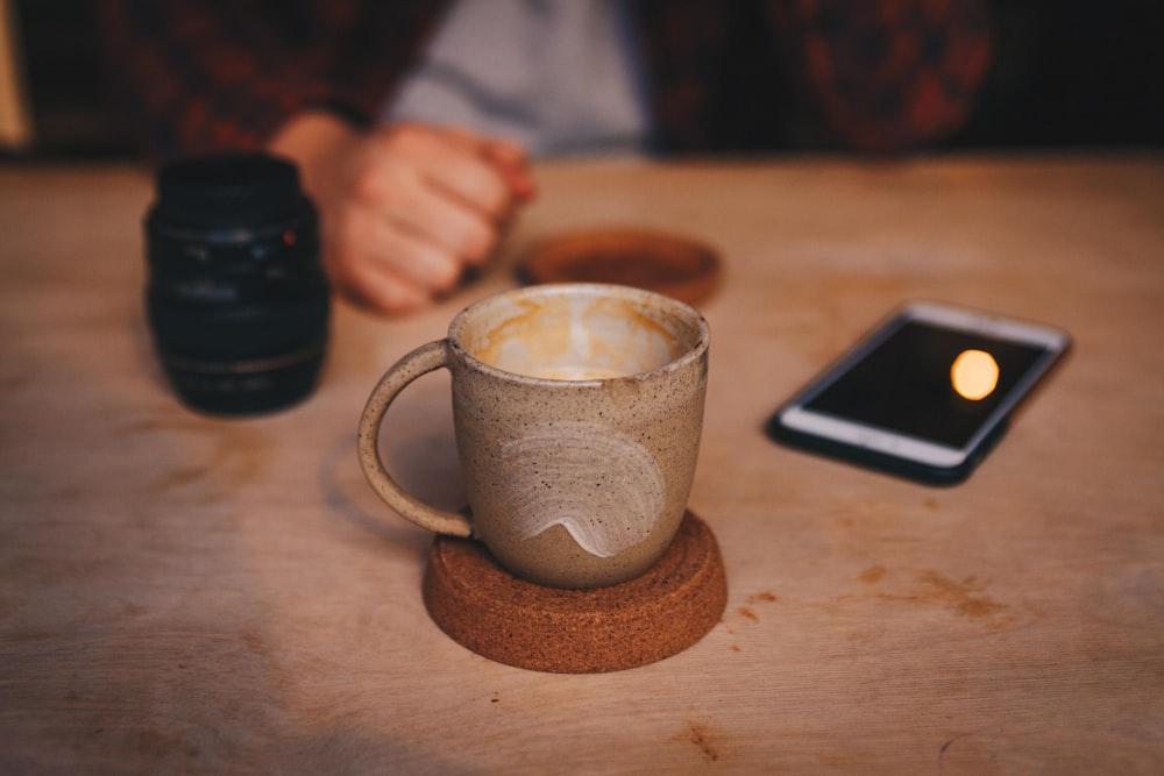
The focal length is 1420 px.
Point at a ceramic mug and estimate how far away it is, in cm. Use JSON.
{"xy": [561, 427], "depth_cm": 44.8}
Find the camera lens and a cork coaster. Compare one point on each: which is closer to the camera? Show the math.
Camera lens: pixel (236, 284), depth ≈ 57.6 cm
Cork coaster: pixel (579, 612), depth ≈ 46.9 cm
Depths: 46.9 < 57.6
Answer: cork coaster
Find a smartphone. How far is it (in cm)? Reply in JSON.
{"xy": [921, 392], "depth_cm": 60.3}
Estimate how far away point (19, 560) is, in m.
0.51
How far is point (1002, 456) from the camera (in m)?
0.58
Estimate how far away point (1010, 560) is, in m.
0.52
